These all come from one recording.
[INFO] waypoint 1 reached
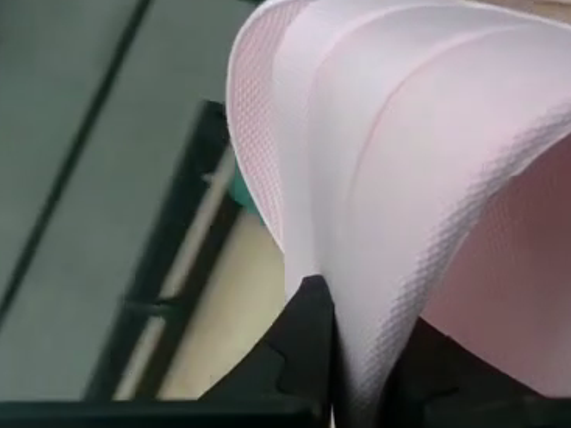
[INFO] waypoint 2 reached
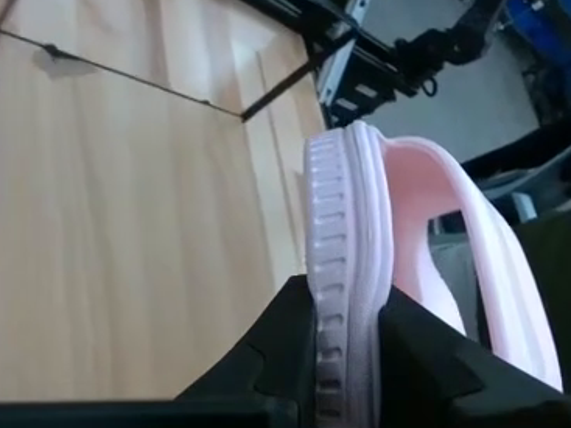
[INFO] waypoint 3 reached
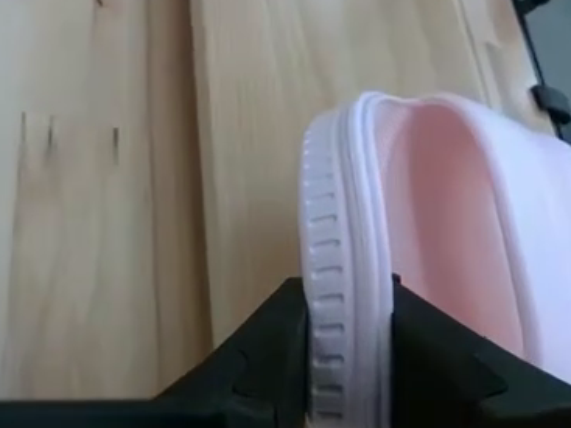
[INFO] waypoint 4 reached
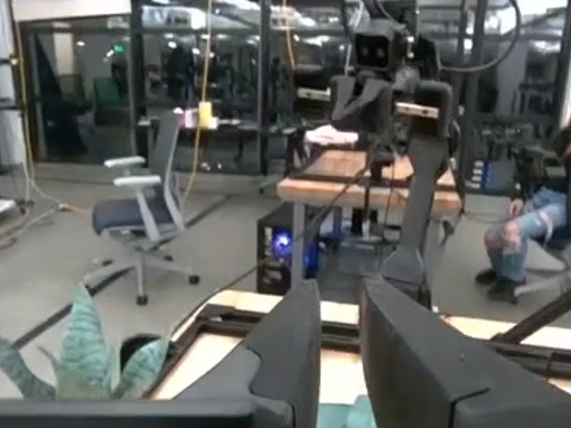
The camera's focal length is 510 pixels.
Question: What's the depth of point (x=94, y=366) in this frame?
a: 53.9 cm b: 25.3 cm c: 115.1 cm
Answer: a

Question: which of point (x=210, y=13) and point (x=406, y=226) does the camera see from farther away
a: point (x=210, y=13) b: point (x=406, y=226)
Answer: a

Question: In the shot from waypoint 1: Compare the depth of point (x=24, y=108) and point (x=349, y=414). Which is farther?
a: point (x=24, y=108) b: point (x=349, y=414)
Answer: a

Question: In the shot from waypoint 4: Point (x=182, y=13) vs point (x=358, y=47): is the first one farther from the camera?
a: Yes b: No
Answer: a

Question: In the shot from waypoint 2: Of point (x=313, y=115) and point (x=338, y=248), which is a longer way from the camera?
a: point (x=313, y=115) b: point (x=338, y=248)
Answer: a

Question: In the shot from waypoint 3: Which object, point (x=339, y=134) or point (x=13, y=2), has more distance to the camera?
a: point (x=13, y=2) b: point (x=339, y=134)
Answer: a

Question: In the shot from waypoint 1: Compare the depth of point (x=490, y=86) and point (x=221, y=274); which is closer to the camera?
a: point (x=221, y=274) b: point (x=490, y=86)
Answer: b

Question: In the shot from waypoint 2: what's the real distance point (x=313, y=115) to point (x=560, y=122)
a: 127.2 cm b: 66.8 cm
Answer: a

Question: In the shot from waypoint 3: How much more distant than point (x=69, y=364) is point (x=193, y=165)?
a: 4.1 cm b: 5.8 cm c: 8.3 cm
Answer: b

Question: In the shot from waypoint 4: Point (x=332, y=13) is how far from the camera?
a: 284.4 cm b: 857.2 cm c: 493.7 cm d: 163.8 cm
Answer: c

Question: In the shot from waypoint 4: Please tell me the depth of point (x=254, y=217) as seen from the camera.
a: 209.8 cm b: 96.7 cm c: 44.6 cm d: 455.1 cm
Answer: d

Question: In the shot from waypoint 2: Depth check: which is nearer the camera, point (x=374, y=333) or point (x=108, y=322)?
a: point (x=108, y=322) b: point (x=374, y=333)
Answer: b

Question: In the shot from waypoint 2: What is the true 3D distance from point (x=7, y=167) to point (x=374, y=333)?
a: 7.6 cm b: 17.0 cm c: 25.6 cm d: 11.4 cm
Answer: c

